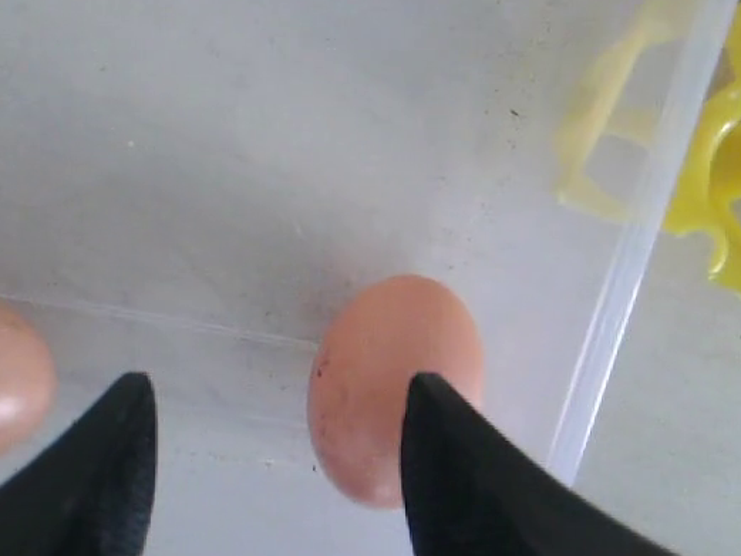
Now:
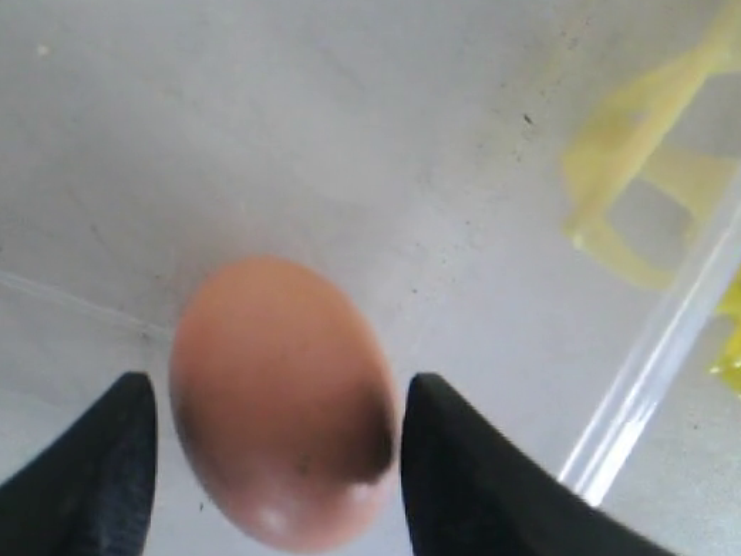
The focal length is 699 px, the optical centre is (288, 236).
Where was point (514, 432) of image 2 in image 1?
[561, 367]
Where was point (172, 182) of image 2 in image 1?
[245, 221]
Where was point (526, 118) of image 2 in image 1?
[514, 113]
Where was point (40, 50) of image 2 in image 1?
[133, 147]
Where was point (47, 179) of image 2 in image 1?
[155, 238]
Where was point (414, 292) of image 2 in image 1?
[451, 268]
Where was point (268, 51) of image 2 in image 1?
[296, 109]
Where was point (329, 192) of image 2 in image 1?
[365, 204]
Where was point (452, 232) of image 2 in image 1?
[472, 215]
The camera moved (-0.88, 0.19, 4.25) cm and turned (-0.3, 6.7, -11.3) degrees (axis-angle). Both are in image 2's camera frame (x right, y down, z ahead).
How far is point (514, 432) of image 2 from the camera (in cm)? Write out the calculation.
Match in image 1: (561, 367)
Lens distortion: small
Corrected for the turn = (561, 367) rotated by (0.3, -6.7, 11.3) degrees = (442, 400)
Shift in x = 442 - 514 = -72 px
Pixels from centre = 442 - 288 = 154 px
Depth = (focal length * move right - pixels from centre * move ahead) / shift = (699 * (-0.88) - 154 * 4.25) / (-72) = (-615.12 - 654.5) / (-72) = -1269.62 / (-72) = 17.6 cm
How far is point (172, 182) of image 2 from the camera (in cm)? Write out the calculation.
Match in image 1: (245, 221)
Lens distortion: small
Corrected for the turn = (245, 221) rotated by (0.3, -6.7, 11.3) degrees = (167, 201)
Shift in y = 201 - 182 = 19 px
Pixels from centre = 201 - 236 = -35 px
Depth = (focal length * move down - pixels from centre * move ahead) / shift = (699 * 0.19 - (-35) * 4.25) / 19 = (132.81 - (-148.75)) / 19 = 281.56 / 19 = 14.8 cm
